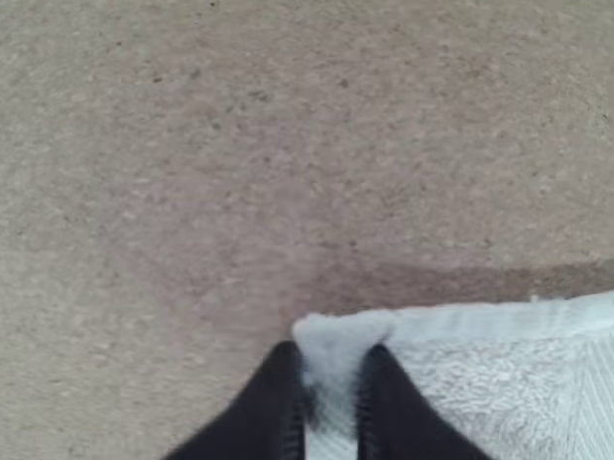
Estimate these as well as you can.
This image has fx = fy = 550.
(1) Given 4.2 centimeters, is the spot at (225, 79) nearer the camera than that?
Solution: nope
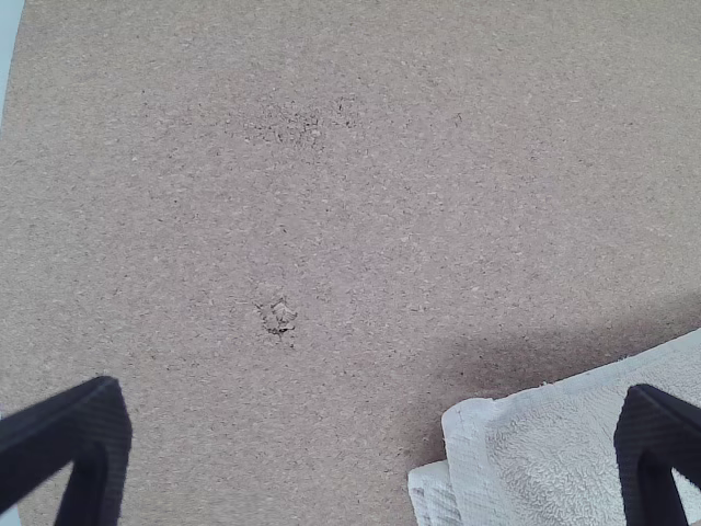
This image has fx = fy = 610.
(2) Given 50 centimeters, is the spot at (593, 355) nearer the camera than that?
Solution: yep
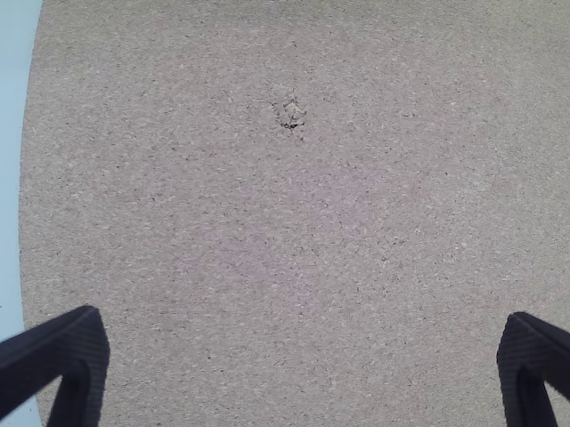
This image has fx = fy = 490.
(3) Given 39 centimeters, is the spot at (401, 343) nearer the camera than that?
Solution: yep
